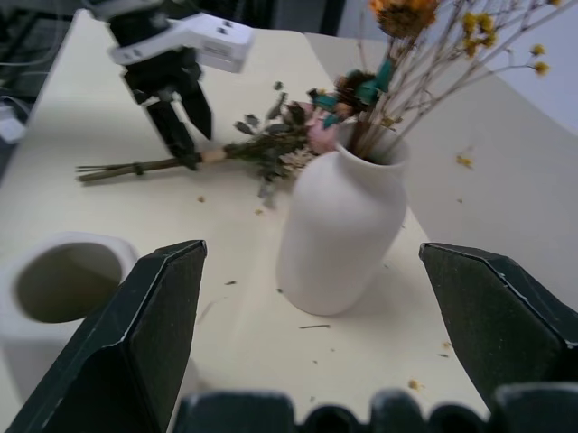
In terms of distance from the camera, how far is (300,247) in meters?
0.24

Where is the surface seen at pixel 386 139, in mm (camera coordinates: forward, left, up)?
(214, -62, 47)

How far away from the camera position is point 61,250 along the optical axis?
0.13 m

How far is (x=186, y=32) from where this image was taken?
28.3cm

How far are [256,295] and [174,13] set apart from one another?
0.24 metres

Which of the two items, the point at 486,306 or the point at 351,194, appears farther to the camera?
the point at 351,194

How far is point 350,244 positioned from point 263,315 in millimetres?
103

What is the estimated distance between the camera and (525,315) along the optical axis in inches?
2.52

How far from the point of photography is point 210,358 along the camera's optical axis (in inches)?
10.05

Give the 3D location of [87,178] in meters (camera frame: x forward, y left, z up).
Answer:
(0.336, 0.188, 0.037)

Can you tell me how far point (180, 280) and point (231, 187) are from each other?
0.981ft

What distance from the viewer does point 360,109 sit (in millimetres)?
195

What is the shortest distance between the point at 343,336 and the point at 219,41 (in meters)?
0.26

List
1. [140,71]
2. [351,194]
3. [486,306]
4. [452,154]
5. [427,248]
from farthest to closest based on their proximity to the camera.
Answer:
[452,154] > [140,71] > [351,194] > [427,248] > [486,306]

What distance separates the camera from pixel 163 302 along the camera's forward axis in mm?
70

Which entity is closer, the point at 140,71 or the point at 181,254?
the point at 181,254

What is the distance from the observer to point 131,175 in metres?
0.36

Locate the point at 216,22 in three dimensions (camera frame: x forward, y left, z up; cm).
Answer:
(29.9, 5.8, 16.5)

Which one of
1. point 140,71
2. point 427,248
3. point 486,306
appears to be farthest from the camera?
point 140,71

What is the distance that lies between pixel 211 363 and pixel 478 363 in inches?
8.36

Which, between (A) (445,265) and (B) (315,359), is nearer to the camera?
(A) (445,265)

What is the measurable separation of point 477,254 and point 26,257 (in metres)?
0.14

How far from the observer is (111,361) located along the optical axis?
57mm
